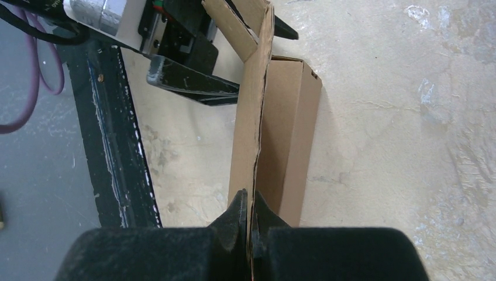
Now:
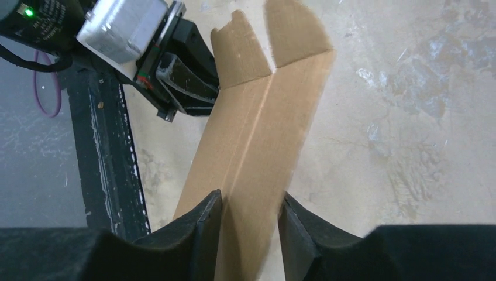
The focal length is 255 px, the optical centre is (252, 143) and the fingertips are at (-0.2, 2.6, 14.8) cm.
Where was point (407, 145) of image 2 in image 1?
[478, 107]
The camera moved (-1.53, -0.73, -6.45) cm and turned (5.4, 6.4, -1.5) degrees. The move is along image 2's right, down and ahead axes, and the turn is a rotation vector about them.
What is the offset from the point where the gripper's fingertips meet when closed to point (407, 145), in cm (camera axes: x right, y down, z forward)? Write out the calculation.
In image 1: (478, 107)
Lens distortion: small
With the camera's turn undone = (478, 107) rotated by (-5.4, -6.4, 1.5) degrees = (431, 138)
Parallax in x = 431 - 407 = 24 px
Pixels from centre = 431 - 252 = 179 px
Depth = (focal length * move right - pixels from centre * move ahead) / parallax = (255 * (-1.53) - 179 * (-6.45)) / 24 = (-390.15 - (-1154.55)) / 24 = 764.4 / 24 = 31.8 cm
Right of the camera: about 19.6 cm
Down from the camera: about 0.2 cm
Offset = (right, down, depth) - fingertips = (19.6, 0.2, 31.8) - (-0.2, 2.6, 14.8) = (19.8, -2.4, 17.0) cm
Would closing now pinch that exact spot? no
